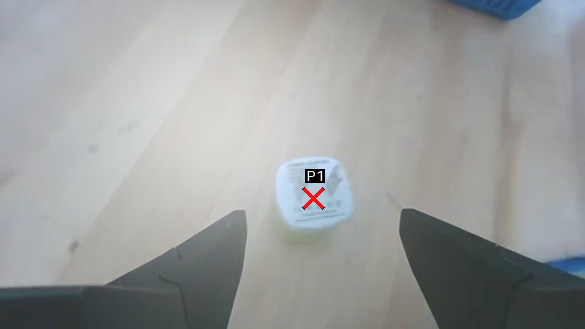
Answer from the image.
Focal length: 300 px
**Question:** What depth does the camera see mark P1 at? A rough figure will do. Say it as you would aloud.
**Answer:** twelve centimetres

